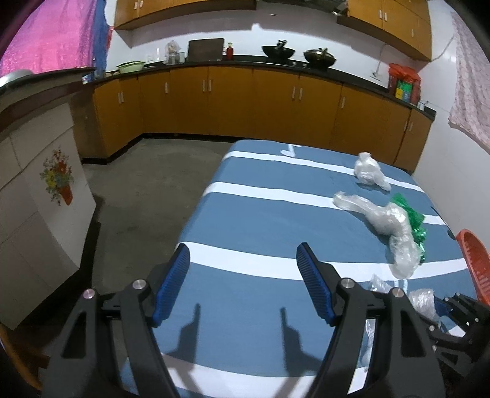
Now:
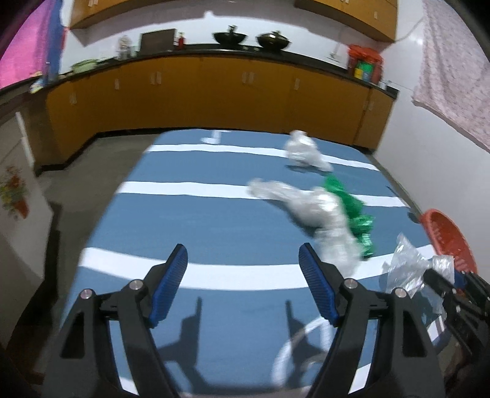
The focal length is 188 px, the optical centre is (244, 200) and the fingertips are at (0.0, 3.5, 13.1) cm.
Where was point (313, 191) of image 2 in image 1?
[386, 205]
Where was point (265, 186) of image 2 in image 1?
[348, 199]
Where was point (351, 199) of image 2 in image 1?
[414, 214]
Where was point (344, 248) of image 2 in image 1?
[410, 251]
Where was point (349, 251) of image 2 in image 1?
[413, 254]
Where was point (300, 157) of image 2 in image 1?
[368, 176]
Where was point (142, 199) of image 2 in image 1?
[238, 201]
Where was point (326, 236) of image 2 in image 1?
[398, 241]
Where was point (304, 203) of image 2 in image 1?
[380, 214]
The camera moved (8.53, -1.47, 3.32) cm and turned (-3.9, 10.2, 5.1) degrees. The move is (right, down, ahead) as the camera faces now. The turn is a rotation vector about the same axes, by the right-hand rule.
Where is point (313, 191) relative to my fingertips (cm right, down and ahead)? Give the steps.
Match in image 1: (386, 205)
Lens distortion: too large to triangulate
Depth ~ 21.9 cm
Right of the camera ~ 8.4 cm
Down from the camera ~ -1.0 cm
Offset = (right, down, depth) - fingertips = (8.4, -1.0, 21.9) - (0.0, 3.5, 13.1) = (8.4, -4.5, 8.8) cm
Would closing now pinch that exact spot? no
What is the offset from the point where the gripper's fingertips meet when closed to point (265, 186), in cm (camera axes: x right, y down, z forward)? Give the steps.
Match in image 1: (348, 199)
Lens distortion: too large to triangulate
Depth ~ 27.2 cm
Right of the camera = (x - centre x) * depth / focal length = (265 - 244) * 27.2 / 188 = 3.0 cm
Down from the camera = (y - centre y) * depth / focal length = (186 - 200) * 27.2 / 188 = -2.0 cm
Offset = (right, down, depth) - fingertips = (3.0, -2.0, 27.2) - (0.0, 3.5, 13.1) = (3.0, -5.5, 14.1) cm
Would closing now pinch that exact spot? no
